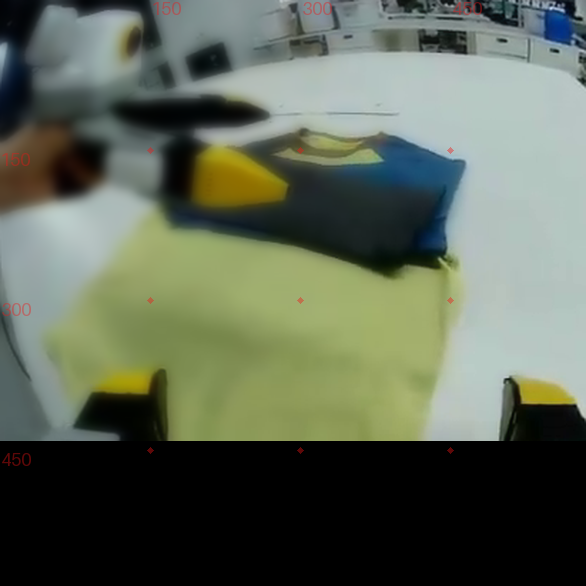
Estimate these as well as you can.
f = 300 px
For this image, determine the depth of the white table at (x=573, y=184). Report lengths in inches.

8.5

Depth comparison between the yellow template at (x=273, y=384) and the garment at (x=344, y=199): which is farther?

garment

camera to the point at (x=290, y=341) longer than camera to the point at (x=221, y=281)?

no

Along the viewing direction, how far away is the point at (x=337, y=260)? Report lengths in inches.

9.1

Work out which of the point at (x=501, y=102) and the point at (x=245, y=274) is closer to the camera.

point at (x=245, y=274)

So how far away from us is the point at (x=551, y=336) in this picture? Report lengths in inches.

5.1

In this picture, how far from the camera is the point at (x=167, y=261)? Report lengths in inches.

11.2

